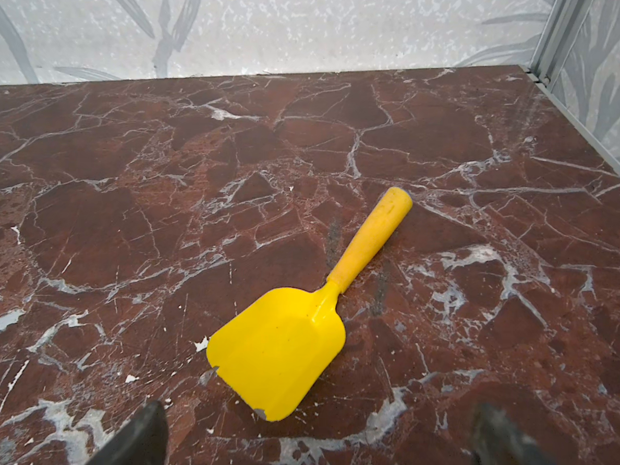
- How far across, left or right, is the yellow spatula from the jaws?
A: right: 26 mm B: left: 26 mm
- B
- how far do I still have to push forward to be even with the yellow spatula
A: 77 mm B: 114 mm C: 52 mm D: 169 mm
- B
